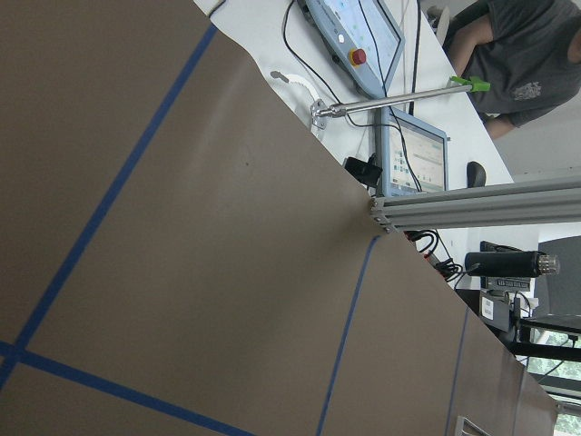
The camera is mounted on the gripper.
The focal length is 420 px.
How far back from the lens is the surface at column 278, row 287? Reply in plain English.
=> Maybe 54.7 cm.
What's the z-distance of the surface at column 453, row 114 from the camera? Reply in plain English.
=> About 123.0 cm.
The surface at column 566, row 89 from the surface at column 504, row 210, distance? Reply in plain English.
=> 139.5 cm or so.
